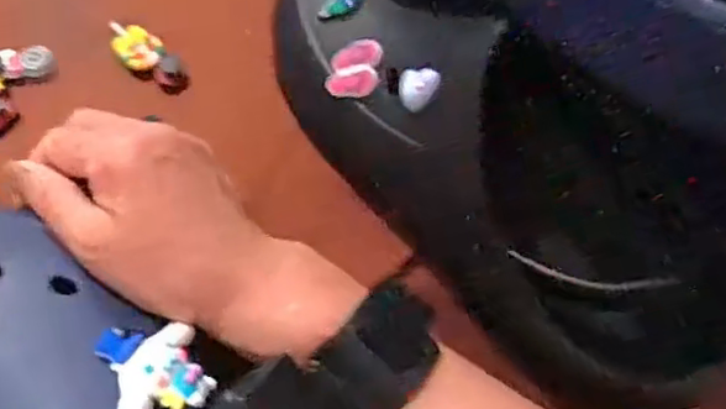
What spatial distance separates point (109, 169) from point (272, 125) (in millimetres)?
114

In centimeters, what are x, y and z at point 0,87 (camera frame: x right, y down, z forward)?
(-18.7, -6.0, 37.9)

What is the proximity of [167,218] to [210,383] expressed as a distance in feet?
0.213

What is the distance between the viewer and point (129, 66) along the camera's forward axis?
0.396m

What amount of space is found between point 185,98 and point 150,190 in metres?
0.113

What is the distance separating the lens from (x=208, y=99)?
40.1 centimetres

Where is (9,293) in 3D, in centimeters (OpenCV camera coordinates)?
(-13.9, 3.5, 29.7)

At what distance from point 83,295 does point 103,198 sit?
1.54 inches

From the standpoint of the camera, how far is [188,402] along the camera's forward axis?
0.278 meters

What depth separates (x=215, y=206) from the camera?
31.4 cm

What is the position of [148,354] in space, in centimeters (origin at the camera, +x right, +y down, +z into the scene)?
(-7.9, 5.4, 28.5)

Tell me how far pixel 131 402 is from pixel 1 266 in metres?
0.086

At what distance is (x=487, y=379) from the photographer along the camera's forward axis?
0.319m

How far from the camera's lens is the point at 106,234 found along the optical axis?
29.9 cm

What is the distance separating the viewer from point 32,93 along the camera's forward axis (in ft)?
1.276

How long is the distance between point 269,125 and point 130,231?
119mm

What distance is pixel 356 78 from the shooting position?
35.1 centimetres

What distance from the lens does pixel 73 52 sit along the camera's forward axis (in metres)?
0.403
